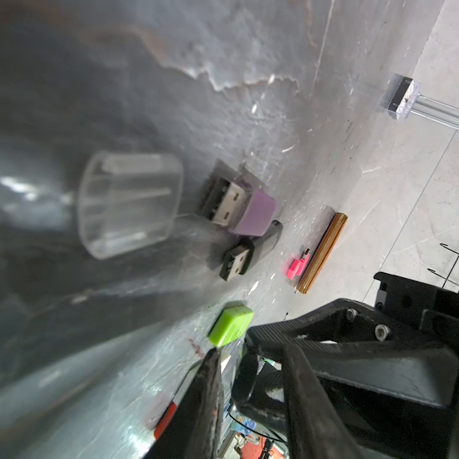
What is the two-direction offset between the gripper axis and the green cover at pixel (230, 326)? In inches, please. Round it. 1 inch left and 1 inch down
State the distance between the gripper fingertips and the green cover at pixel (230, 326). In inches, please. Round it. approximately 2 inches
